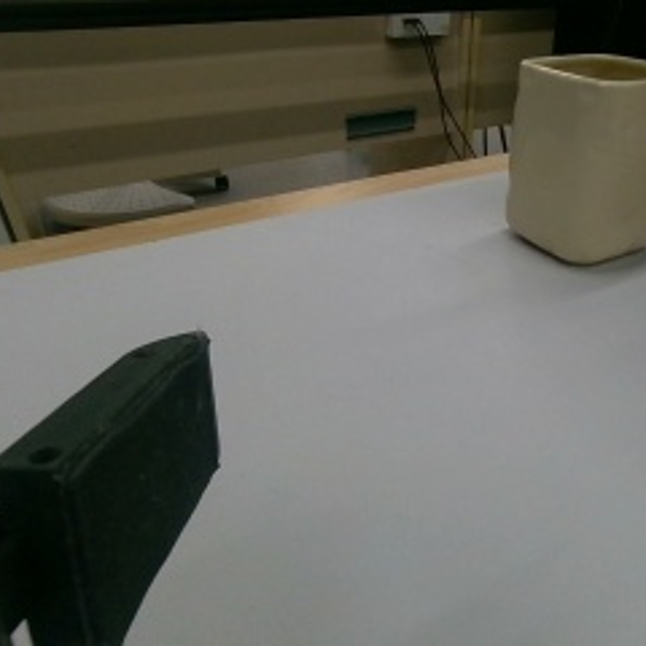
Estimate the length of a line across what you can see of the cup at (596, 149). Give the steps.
True span ≈ 13.4 cm
Endpoints: (578, 262), (612, 54)
Apparent span = √((612 - 578)² + (262 - 54)²) = 211 px
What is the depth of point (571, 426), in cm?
23.8
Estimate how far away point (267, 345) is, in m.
0.28
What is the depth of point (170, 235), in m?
0.43
